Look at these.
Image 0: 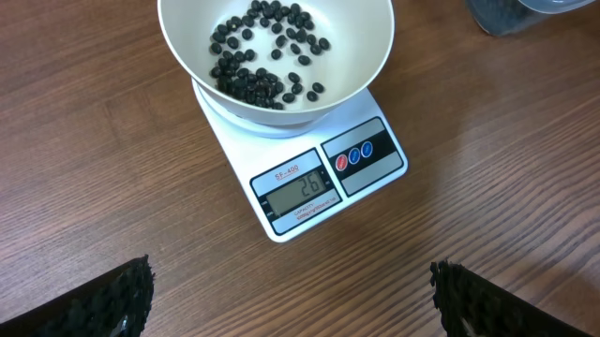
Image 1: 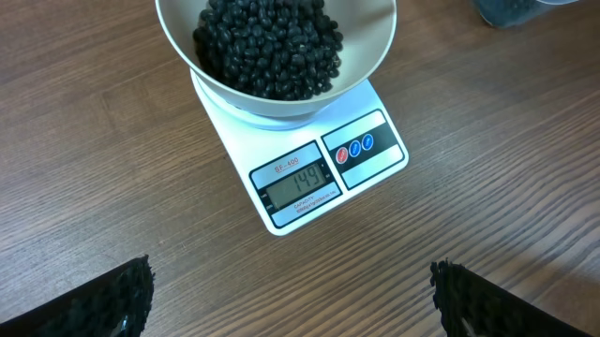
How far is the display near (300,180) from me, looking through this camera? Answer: The display near (300,180) has a depth from the camera of 0.271 m.
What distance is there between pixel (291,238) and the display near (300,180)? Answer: Measured point to point, pixel (291,238) and the display near (300,180) are 0.054 m apart.
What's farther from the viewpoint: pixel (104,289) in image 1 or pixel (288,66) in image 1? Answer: When pixel (104,289) in image 1 and pixel (288,66) in image 1 are compared by camera distance, the farther is pixel (288,66) in image 1.
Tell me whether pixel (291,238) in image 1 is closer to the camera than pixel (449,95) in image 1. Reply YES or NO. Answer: YES
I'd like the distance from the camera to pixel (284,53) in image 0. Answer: The range from the camera to pixel (284,53) in image 0 is 0.276 m.
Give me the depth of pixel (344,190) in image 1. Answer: The scene depth at pixel (344,190) in image 1 is 0.277 m.
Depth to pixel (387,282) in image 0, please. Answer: Measured from the camera, pixel (387,282) in image 0 is 0.282 m away.
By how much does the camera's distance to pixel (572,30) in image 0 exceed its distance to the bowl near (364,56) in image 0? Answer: The difference in camera distance, pixel (572,30) in image 0 minus the bowl near (364,56) in image 0, is 0.147 m.
